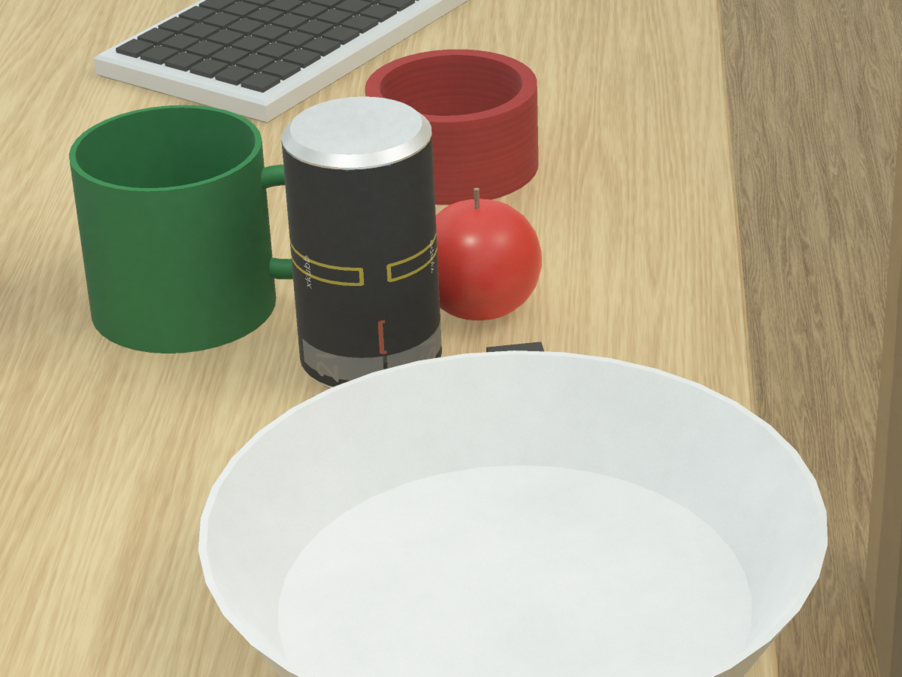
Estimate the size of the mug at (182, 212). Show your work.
Real span ≈ 12.4 cm
Edge pixels: (168, 105), (202, 350)
Apparent span = √((202 − 168)² + (350 − 105)²) = 247 px
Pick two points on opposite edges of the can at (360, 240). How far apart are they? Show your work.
Real span ≈ 6.5 cm
Edge pixels: (290, 247), (436, 234)
Apparent span = √((436 − 290)² + (247 − 234)²) = 147 px
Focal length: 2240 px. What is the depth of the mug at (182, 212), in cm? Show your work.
Depth = focal length × real span ÷ apparent span = 2240 × 12.4 ÷ 247 = 112.5 cm
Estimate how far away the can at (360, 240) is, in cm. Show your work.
Depth = focal length × real span ÷ apparent span = 2240 × 6.5 ÷ 147 = 99.0 cm
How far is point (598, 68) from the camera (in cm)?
131.5
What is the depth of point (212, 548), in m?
0.854
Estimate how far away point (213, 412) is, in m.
1.013
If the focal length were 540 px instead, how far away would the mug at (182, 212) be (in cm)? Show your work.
Depth = focal length × real span ÷ apparent span = 540 × 12.4 ÷ 247 = 27.1 cm
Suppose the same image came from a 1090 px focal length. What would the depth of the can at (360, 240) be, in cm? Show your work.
Depth = focal length × real span ÷ apparent span = 1090 × 6.5 ÷ 147 = 48.2 cm
